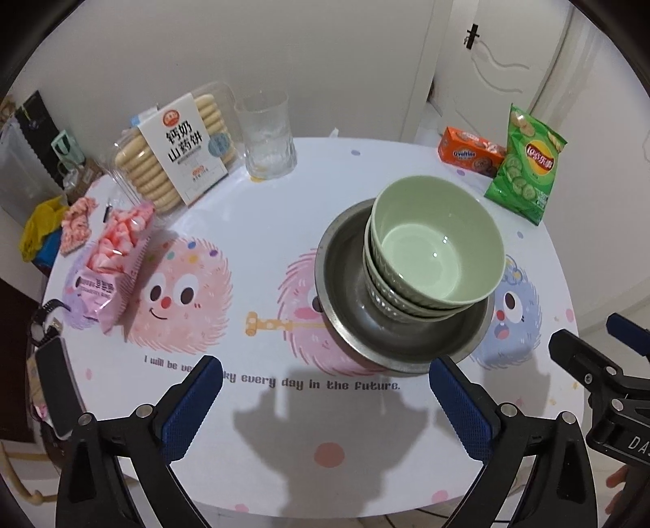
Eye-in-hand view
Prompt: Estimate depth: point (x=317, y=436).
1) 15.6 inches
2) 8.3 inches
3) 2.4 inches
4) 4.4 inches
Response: 2

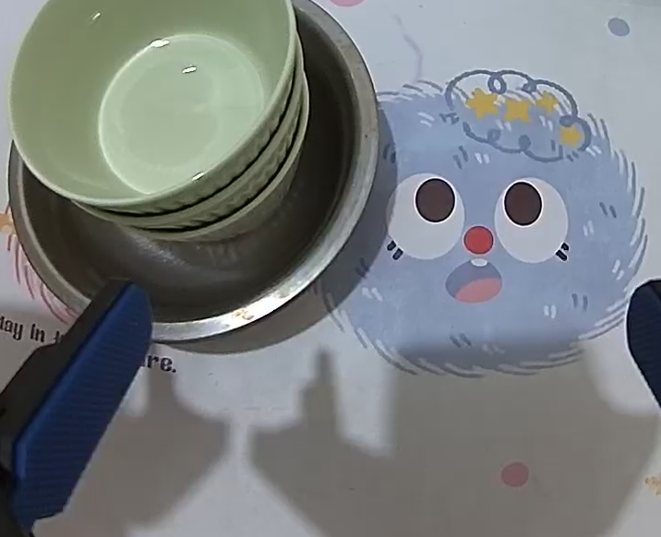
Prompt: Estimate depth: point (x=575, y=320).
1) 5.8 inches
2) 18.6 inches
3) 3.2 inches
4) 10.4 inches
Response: 4

